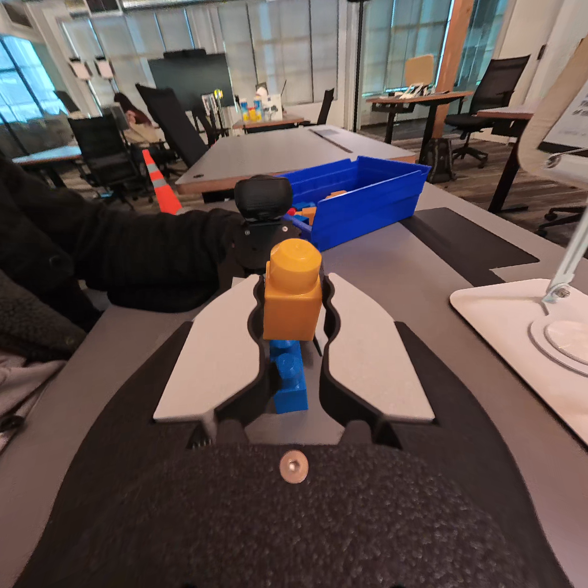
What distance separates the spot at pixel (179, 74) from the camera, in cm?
~464.1 centimetres

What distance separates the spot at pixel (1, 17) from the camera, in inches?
~158.2 inches

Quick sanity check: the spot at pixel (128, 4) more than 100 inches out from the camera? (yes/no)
yes

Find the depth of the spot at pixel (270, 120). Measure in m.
~2.672 metres

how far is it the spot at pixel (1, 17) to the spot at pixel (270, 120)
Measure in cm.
~538.2 centimetres

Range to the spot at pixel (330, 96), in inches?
~112.6 inches

